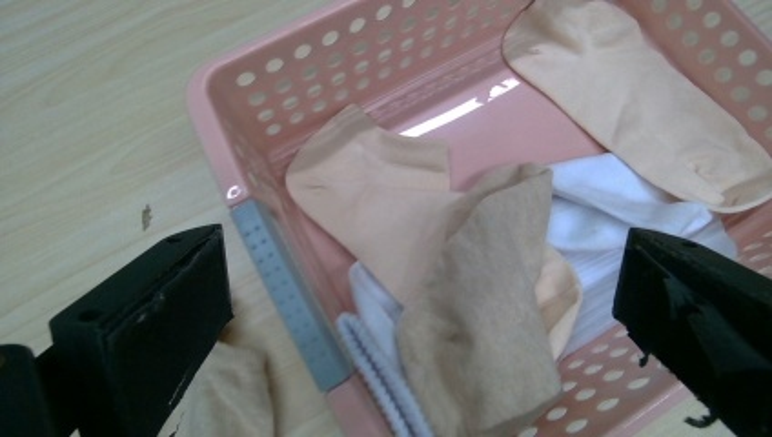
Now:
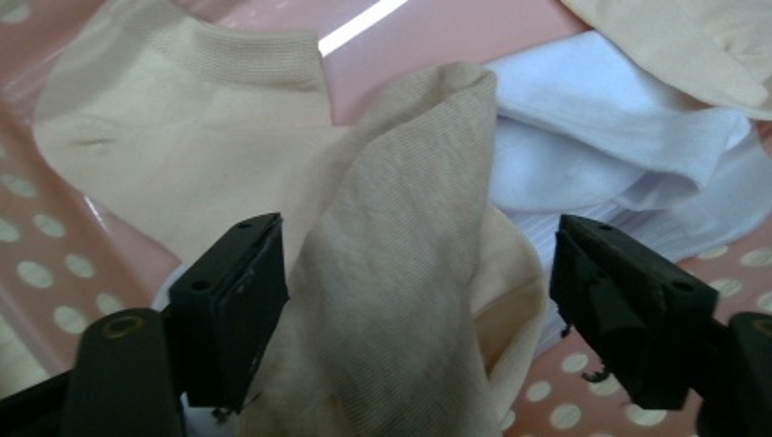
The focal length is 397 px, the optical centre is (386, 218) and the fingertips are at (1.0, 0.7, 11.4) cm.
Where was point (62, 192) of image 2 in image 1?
[295, 212]
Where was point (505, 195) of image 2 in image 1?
[555, 238]
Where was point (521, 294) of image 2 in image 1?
[566, 295]
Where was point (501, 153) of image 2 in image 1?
[553, 216]
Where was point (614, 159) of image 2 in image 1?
[622, 222]
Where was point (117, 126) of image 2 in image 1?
[329, 180]
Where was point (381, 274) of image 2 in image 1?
[491, 262]
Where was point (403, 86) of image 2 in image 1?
[497, 172]
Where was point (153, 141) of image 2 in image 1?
[348, 189]
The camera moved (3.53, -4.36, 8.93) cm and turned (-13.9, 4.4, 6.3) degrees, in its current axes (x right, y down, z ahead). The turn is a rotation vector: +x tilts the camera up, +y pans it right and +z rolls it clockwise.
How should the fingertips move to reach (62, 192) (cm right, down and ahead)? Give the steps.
In image 1: (295, 212)
Lens distortion: small
Without the rotation = (295, 212) rotated by (13.9, -4.4, -6.3) degrees = (253, 125)
Shift in x = 253 - 62 = 191 px
Pixels from centre = 253 - 386 = -133 px
Depth = (focal length * move right - pixels from centre * move ahead) / shift = (397 * 3.53 - (-133) * 8.93) / 191 = (1401.41 - (-1187.69)) / 191 = 2589.1 / 191 = 13.6 cm
Right of the camera = (x - centre x) * depth / focal length = (62 - 386) * 13.6 / 397 = -11.1 cm
Down from the camera = (y - centre y) * depth / focal length = (192 - 218) * 13.6 / 397 = -0.9 cm
Offset = (right, down, depth) - fingertips = (-11.1, -0.9, 13.6) - (1.0, 0.7, 11.4) = (-12.1, -1.6, 2.2) cm
Between the fingers? no
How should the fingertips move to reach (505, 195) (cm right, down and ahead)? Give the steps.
In image 1: (555, 238)
Lens distortion: small
Without the rotation = (555, 238) rotated by (13.9, -4.4, -6.3) degrees = (519, 125)
Shift in y = 125 - 195 = -70 px
Pixels from centre = 125 - 218 = -93 px
Depth = (focal length * move down - pixels from centre * move ahead) / shift = (397 * (-4.36) - (-93) * 8.93) / (-70) = (-1730.92 - (-830.49)) / (-70) = -900.43 / (-70) = 12.9 cm
Right of the camera = (x - centre x) * depth / focal length = (505 - 386) * 12.9 / 397 = 3.9 cm
Down from the camera = (y - centre y) * depth / focal length = (195 - 218) * 12.9 / 397 = -0.7 cm
Offset = (right, down, depth) - fingertips = (3.9, -0.7, 12.9) - (1.0, 0.7, 11.4) = (2.9, -1.4, 1.5) cm
Between the fingers? no
